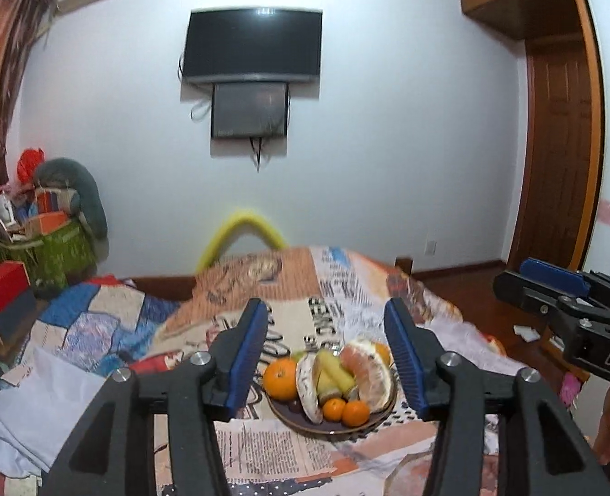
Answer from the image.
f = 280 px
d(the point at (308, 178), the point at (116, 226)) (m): 1.20
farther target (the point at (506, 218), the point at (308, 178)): point at (506, 218)
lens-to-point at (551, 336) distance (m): 1.01
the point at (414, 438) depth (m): 0.29
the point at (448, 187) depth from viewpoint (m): 1.74
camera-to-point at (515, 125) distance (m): 1.65
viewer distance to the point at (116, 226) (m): 1.42
